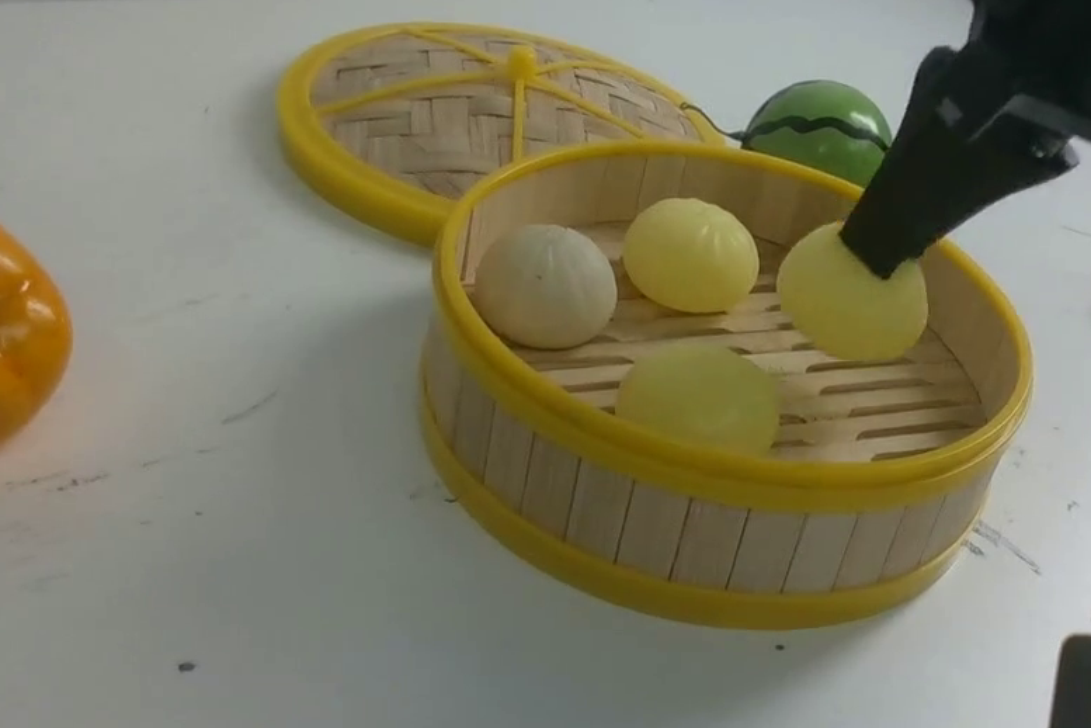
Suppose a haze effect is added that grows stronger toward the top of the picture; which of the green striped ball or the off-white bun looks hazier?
the green striped ball

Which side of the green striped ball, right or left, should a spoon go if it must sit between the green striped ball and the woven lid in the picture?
left

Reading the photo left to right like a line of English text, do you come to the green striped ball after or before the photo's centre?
after

